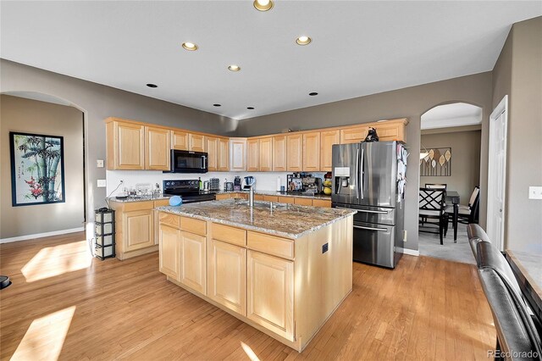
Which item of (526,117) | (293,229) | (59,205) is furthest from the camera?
(59,205)

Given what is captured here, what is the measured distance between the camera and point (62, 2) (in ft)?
6.68

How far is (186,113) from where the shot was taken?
5.27 m

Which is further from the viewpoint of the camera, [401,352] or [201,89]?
[201,89]

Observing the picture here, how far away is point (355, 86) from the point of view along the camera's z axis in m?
3.92

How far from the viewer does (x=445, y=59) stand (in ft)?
9.84

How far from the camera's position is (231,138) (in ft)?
18.8

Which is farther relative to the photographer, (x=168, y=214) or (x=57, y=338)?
(x=168, y=214)

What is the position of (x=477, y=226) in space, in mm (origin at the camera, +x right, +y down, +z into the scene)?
(1294, 290, 1517)

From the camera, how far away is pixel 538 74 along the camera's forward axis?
2.19 meters

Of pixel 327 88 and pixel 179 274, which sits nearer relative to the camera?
pixel 179 274

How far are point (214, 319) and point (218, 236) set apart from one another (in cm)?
75

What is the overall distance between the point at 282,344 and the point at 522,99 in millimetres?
3063

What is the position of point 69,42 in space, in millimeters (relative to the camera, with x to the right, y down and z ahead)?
(-2208, -1505, 2643)

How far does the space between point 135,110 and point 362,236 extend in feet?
14.6

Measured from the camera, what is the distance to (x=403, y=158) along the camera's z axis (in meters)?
3.60

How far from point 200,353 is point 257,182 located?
4.47 metres

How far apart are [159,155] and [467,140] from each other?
8.38m

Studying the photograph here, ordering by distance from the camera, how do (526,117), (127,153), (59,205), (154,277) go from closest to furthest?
(526,117) < (154,277) < (127,153) < (59,205)

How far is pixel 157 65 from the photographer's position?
320 cm

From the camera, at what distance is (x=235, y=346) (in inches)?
73.0

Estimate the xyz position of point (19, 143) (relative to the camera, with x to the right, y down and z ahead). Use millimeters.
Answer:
(-4707, -688, 4516)

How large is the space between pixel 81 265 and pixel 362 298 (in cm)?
376
